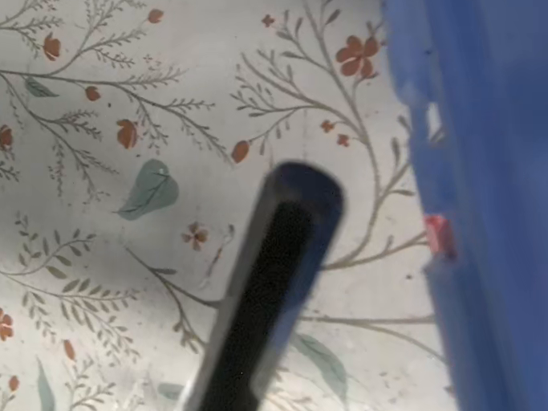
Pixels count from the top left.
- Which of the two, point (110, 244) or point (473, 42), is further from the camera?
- Point (110, 244) sits farther back.
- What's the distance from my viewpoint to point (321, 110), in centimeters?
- It's 18.8 cm away.
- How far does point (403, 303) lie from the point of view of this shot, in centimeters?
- Estimated at 19.0 cm.
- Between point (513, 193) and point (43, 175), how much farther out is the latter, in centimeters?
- About 7.2 cm.
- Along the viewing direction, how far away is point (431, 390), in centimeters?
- I'd say 19.2 cm.
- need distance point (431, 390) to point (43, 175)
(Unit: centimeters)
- Around 17.6 cm, point to point.
